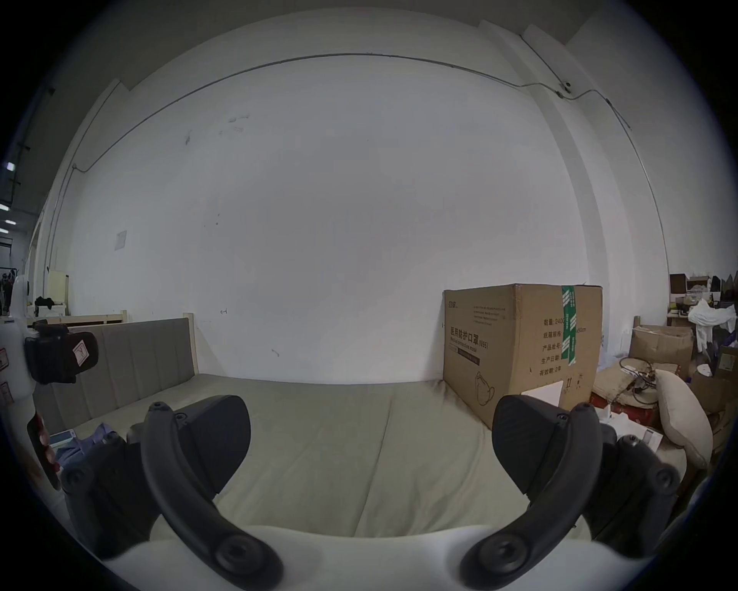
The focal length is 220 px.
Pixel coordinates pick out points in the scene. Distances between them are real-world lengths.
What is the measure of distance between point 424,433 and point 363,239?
0.942 meters

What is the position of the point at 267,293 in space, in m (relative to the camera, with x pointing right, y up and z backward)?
(-0.555, 0.012, -1.112)

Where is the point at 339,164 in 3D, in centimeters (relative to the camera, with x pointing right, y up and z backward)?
(-17.2, 77.7, -114.1)

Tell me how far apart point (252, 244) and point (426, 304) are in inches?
40.56

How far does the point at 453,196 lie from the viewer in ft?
3.778

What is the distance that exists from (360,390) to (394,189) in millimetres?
1099

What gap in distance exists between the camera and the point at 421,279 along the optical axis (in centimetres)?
114.6

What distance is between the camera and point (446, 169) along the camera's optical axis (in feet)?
3.790

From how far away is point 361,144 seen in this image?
1.148 m

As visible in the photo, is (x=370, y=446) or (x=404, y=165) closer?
(x=370, y=446)

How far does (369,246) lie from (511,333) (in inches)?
31.95

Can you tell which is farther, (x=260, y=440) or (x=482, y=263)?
(x=482, y=263)

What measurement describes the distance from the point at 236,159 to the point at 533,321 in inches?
71.44

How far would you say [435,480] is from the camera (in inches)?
15.39

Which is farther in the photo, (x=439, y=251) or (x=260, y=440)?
(x=439, y=251)

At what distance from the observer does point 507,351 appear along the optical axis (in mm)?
569

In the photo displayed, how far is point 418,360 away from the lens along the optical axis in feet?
3.731

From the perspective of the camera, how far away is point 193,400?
699 millimetres

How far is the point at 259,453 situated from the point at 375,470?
1.104 ft

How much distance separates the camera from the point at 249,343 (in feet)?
3.610

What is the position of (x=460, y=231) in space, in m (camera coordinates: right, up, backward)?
(0.526, 0.369, -1.147)
